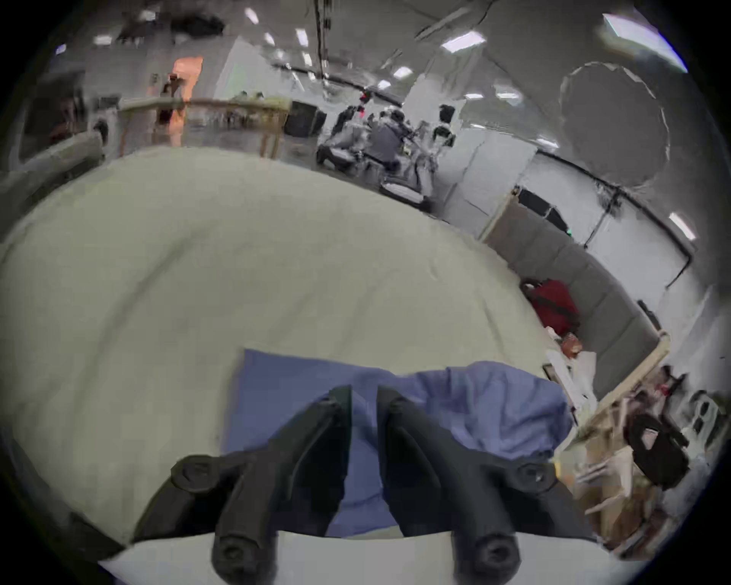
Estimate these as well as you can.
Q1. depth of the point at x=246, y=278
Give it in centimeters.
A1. about 24.2 centimeters

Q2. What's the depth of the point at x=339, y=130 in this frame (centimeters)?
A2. about 302.0 centimeters

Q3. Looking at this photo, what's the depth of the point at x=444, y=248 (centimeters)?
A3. about 70.1 centimeters

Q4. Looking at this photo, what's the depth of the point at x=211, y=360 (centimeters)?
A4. about 15.4 centimeters

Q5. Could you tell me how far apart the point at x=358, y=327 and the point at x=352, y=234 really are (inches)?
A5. about 10.4 inches

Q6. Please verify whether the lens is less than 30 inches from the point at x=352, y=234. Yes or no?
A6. yes

